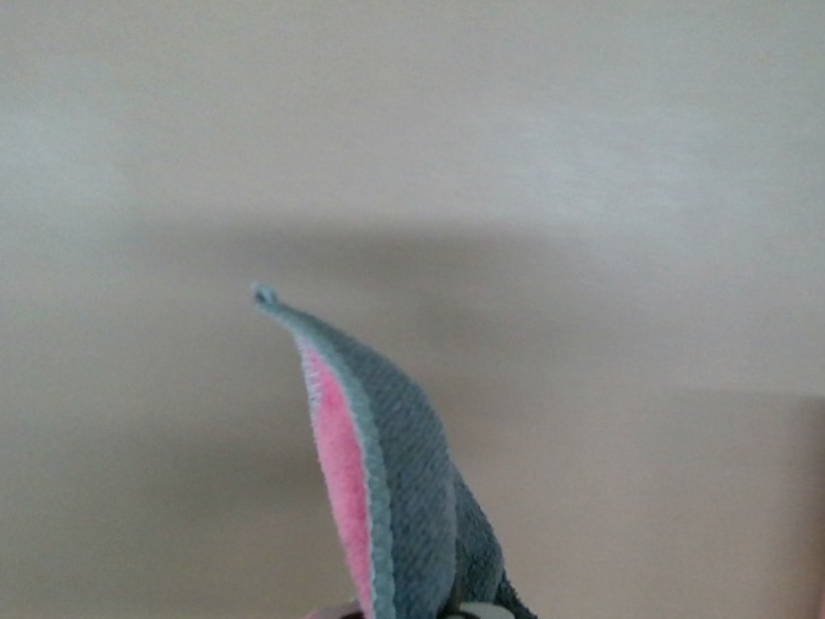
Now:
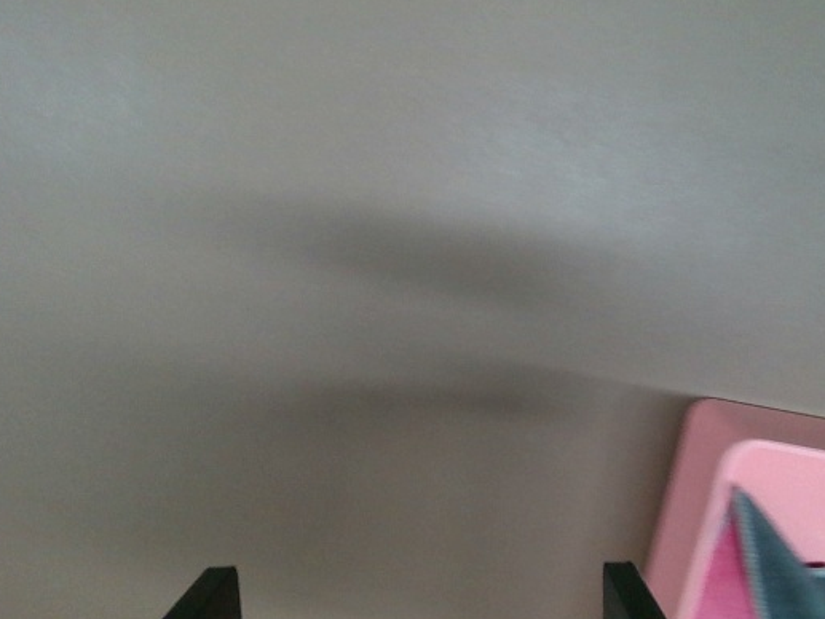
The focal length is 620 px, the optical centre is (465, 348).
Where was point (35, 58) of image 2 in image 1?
[164, 138]
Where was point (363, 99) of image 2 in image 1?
[509, 145]
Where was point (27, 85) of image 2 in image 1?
[157, 166]
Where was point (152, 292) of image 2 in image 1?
[300, 360]
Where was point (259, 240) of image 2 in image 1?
[410, 295]
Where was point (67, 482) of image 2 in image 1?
[222, 561]
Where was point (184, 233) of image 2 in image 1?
[330, 297]
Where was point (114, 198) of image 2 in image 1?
[254, 269]
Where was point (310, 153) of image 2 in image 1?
[458, 204]
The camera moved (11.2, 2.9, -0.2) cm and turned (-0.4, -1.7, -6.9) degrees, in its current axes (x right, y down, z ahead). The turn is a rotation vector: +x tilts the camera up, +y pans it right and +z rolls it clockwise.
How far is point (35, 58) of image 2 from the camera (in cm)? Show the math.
Match in image 1: (164, 138)
Lens distortion: small
With the camera's turn undone = (164, 138) rotated by (0.4, 1.7, 6.9) degrees = (213, 103)
Shift in x = 213 - 35 = 178 px
Pixels from centre = 213 - 465 = -252 px
Depth = (focal length × move right - pixels from centre × move ahead) / shift = (620 × 11.2 - (-252) × (-0.2)) / 178 = (6944 - 50.4) / 178 = 6893.6 / 178 = 38.7 cm
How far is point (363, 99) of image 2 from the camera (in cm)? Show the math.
Match in image 1: (509, 145)
Lens distortion: small
With the camera's turn undone = (509, 145) rotated by (0.4, 1.7, 6.9) degrees = (552, 147)
Shift in x = 552 - 363 = 189 px
Pixels from centre = 552 - 465 = 87 px
Depth = (focal length × move right - pixels from centre × move ahead) / shift = (620 × 11.2 - 87 × (-0.2)) / 189 = (6944 - (-17.4)) / 189 = 6961.4 / 189 = 36.8 cm
